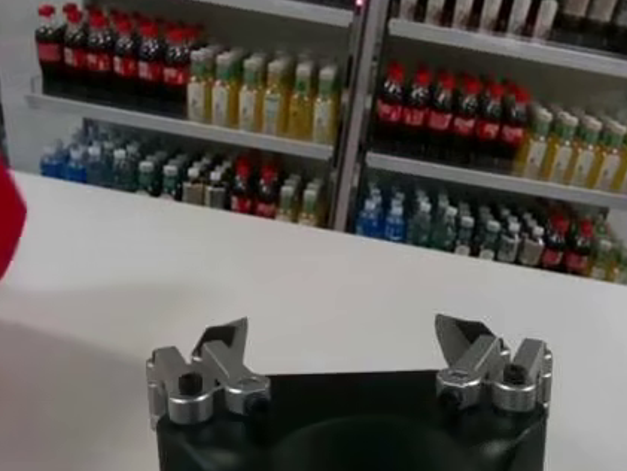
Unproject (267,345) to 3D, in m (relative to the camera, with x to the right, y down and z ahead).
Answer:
(-0.038, 0.092, 0.415)

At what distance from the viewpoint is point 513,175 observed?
140.0cm

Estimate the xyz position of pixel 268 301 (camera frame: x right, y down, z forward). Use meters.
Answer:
(-0.042, 0.064, 0.478)

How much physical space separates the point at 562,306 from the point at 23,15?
161.1 centimetres

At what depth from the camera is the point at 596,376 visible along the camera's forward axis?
0.427 m

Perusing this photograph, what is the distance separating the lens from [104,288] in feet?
1.533

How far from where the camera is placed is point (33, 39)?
1.542 metres

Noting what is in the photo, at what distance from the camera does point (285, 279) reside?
0.523 metres

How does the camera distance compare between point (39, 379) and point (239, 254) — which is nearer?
point (39, 379)

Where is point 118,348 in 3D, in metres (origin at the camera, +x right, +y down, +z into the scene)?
(-0.150, 0.087, 0.391)

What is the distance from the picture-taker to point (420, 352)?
431mm

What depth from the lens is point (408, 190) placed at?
1646 millimetres

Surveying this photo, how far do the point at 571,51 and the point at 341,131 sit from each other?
64.9 centimetres

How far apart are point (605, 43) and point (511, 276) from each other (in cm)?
106.2

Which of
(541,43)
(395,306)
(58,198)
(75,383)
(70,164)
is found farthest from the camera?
(70,164)

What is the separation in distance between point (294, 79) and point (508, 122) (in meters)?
0.632

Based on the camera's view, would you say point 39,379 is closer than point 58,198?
Yes

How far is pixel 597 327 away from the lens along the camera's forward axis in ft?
1.667

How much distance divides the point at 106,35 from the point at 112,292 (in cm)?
121.1

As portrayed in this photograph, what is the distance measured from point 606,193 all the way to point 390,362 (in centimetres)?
125.8

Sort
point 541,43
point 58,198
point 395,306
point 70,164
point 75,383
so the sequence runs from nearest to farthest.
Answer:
point 75,383, point 395,306, point 58,198, point 541,43, point 70,164

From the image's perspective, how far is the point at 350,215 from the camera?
143.5cm

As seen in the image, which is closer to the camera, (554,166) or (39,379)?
(39,379)
